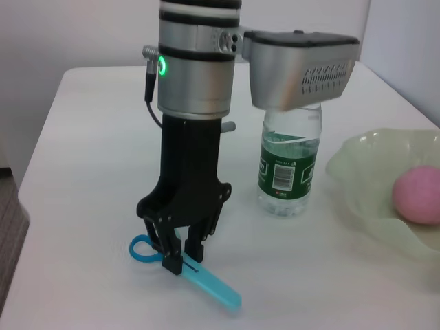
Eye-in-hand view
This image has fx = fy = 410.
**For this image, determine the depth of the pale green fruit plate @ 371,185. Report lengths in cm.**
Around 49.9cm.

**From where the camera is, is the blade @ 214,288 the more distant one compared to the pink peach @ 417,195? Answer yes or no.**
No.

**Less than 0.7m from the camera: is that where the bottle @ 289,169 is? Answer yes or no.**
Yes.

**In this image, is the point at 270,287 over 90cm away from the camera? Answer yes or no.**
No.

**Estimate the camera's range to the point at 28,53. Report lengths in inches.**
Around 31.3in.

